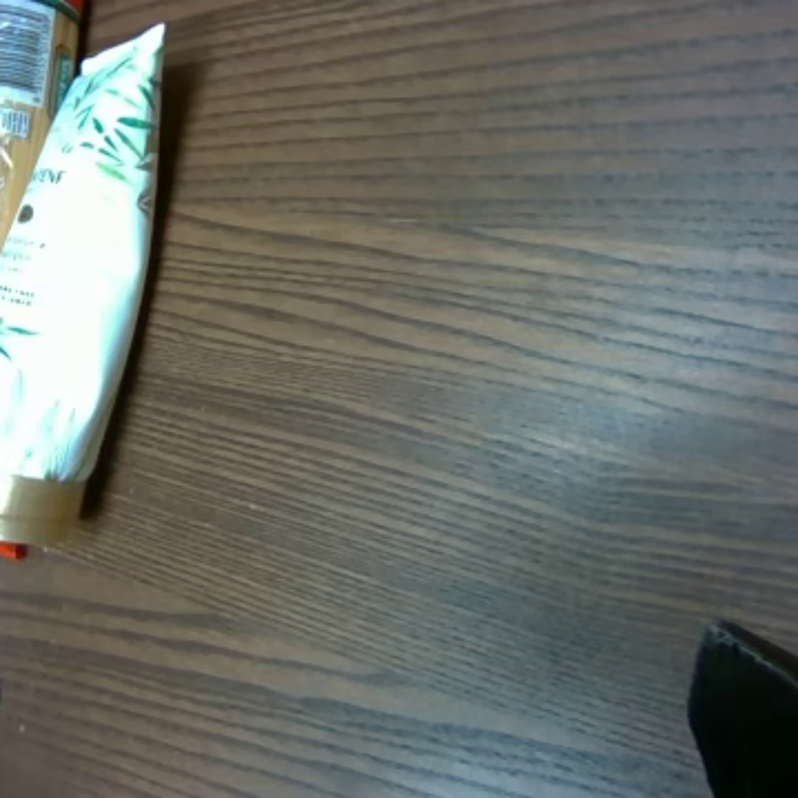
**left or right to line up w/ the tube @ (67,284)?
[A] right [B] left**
B

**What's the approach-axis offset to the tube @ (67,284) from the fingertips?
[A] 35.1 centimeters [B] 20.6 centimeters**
B

